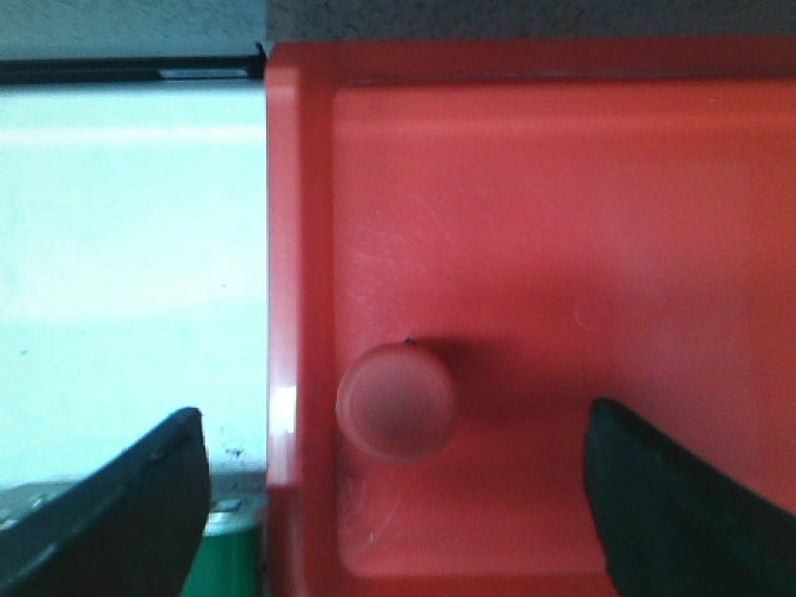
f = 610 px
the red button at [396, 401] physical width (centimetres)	3.6
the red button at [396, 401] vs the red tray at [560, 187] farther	red tray
